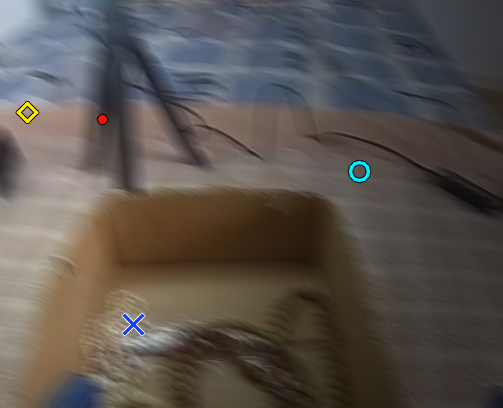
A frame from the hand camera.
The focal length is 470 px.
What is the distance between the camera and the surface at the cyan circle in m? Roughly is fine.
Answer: 0.46 m
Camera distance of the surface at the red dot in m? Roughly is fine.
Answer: 0.42 m
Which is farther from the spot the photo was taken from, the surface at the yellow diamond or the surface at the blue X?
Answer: the surface at the yellow diamond
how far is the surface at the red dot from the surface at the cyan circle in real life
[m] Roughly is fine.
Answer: 0.25 m
